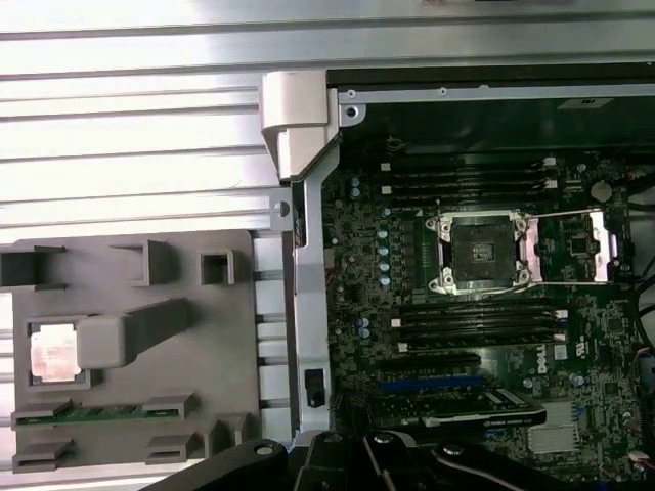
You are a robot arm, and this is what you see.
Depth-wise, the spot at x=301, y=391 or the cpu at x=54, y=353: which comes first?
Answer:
From the camera's viewpoint, the closer of the spot at x=301, y=391 and the cpu at x=54, y=353 is the spot at x=301, y=391.
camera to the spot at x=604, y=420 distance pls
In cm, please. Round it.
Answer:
The depth of the spot at x=604, y=420 is 37cm.
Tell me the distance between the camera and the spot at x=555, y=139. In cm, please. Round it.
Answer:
The spot at x=555, y=139 lies at roughly 34cm from the camera.
